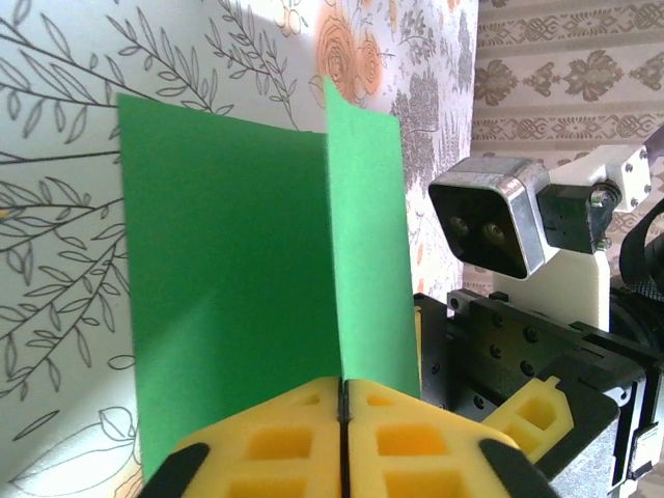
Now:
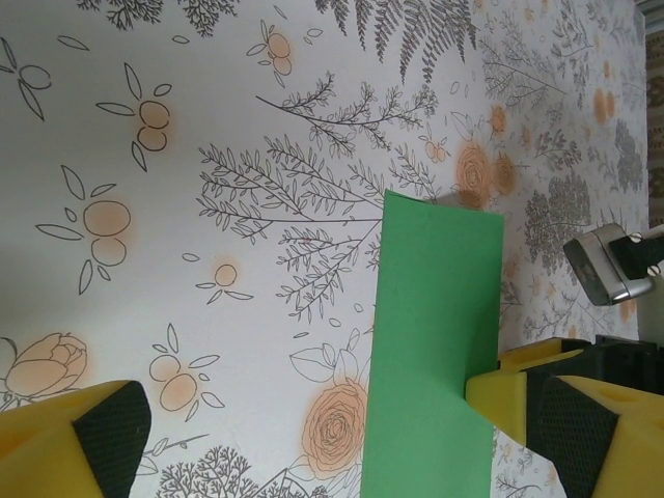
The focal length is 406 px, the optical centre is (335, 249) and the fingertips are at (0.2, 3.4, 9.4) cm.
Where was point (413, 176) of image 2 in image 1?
[252, 58]
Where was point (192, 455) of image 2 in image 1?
out of view
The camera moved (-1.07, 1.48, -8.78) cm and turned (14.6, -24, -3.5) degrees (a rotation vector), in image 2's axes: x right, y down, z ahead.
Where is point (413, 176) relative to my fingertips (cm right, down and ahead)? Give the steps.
Same point in image 1: (252, 58)
Lens distortion: small
Corrected for the turn = (252, 58) rotated by (-14.6, 24, 3.5) degrees = (433, 174)
Disparity in x = 433 - 413 = 20 px
Pixels from centre = 433 - 335 = 98 px
Depth = (focal length * move right - pixels from centre * move ahead) / disparity = (406 * (-1.07) - 98 * (-8.78)) / 20 = (-434.42 - (-860.44)) / 20 = 426.02 / 20 = 21.3 cm
Right of the camera = (x - centre x) * depth / focal length = (413 - 335) * 21.3 / 406 = 4.1 cm
Down from the camera = (y - centre y) * depth / focal length = (176 - 249) * 21.3 / 406 = -3.8 cm
Offset = (right, down, depth) - fingertips = (4.1, -3.8, 21.3) - (0.2, 3.4, 9.4) = (3.9, -7.2, 11.9) cm
Would closing now pinch that exact spot? no
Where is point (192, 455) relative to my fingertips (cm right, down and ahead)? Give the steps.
Same point in image 1: out of view, so can't triangulate
Depth by eye: about 13.8 cm
Right of the camera = (x - centre x) * depth / focal length = (192 - 335) * 13.8 / 406 = -4.9 cm
Down from the camera = (y - centre y) * depth / focal length = (455 - 249) * 13.8 / 406 = 7.0 cm
Offset = (right, down, depth) - fingertips = (-4.9, 7.0, 13.8) - (0.2, 3.4, 9.4) = (-5.1, 3.6, 4.4) cm
Would closing now pinch that exact spot? no
